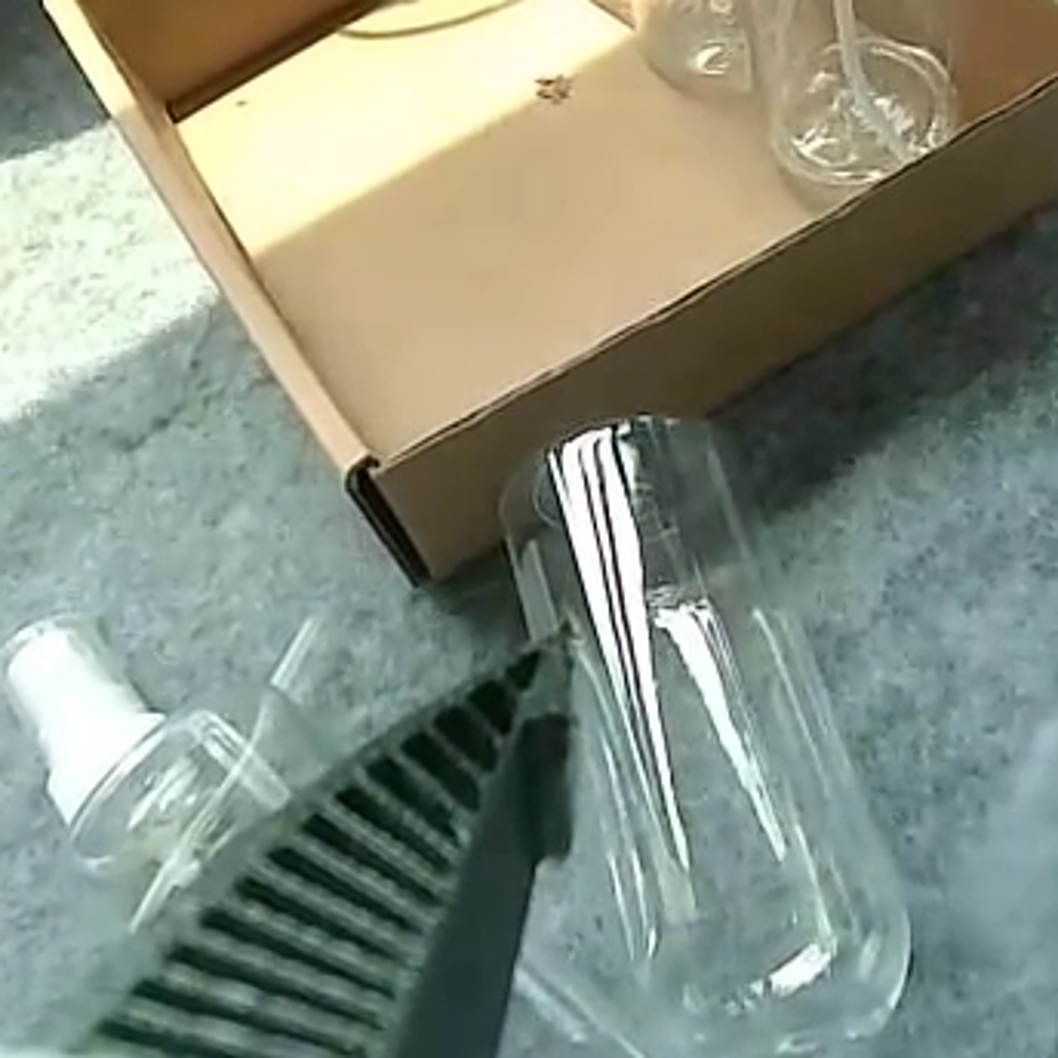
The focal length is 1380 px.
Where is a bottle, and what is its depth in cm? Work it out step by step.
Pixel: (764, 921)
Edges: (615, 836), (849, 771)
Span in the image = √((849 − 615)² + (836 − 771)²) = 243 px
True span ≈ 3.9 cm
Depth = focal length × true span ÷ span in the image = 1380 × 3.9 ÷ 243 = 22.1 cm
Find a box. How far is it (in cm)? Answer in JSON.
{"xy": [481, 238], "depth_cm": 28.6}
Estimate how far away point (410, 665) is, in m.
0.243
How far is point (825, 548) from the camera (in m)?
0.241
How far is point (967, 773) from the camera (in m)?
0.218
